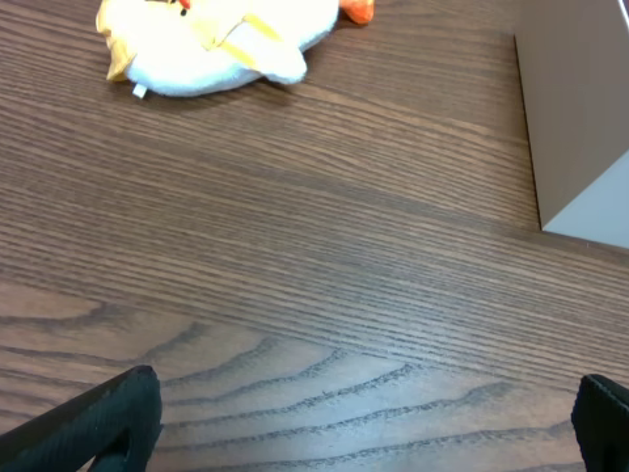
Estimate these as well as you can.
Relative to my fingers, the white duck toy is on my left.
The photo places the white duck toy at a depth of 213 mm.
